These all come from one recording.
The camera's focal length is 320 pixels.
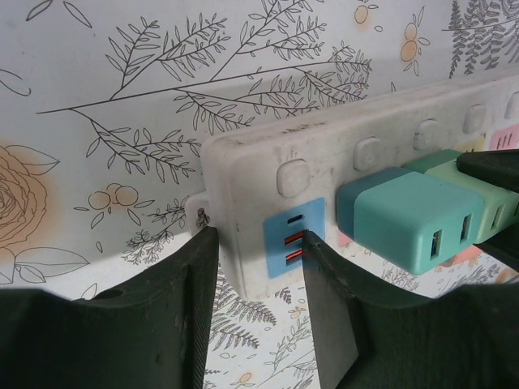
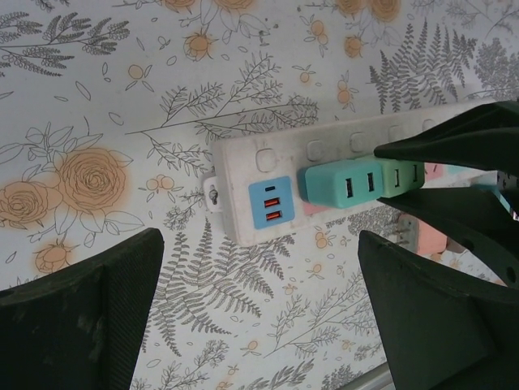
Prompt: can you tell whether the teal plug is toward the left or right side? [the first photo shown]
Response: right

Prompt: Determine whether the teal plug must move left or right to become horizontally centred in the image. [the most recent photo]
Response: left

